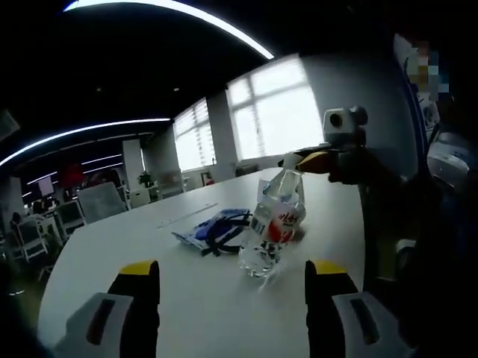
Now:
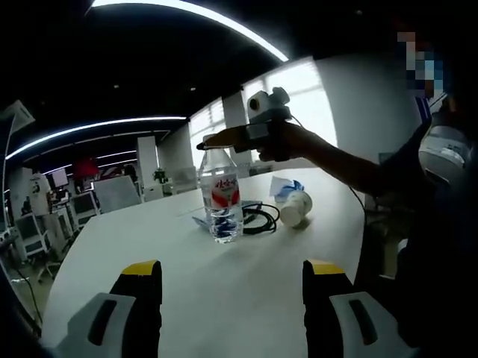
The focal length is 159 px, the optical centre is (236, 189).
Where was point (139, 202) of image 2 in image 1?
[125, 209]
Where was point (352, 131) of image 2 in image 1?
hidden
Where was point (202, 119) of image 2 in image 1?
[187, 120]
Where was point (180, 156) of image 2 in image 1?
[165, 159]
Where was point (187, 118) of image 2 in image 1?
[171, 119]
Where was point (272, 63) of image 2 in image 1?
[257, 61]
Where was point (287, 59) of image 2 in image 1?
[272, 56]
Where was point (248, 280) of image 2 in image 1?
[237, 314]
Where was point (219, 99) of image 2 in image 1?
[204, 99]
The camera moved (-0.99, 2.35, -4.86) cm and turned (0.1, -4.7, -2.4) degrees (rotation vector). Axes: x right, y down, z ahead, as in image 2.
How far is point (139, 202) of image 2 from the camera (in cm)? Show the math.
Match in image 1: (125, 209)
Lens distortion: too large to triangulate
Estimated depth: about 138.4 cm
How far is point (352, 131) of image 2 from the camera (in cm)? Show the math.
Match in image 1: hidden, so can't triangulate
Estimated depth: about 174.8 cm
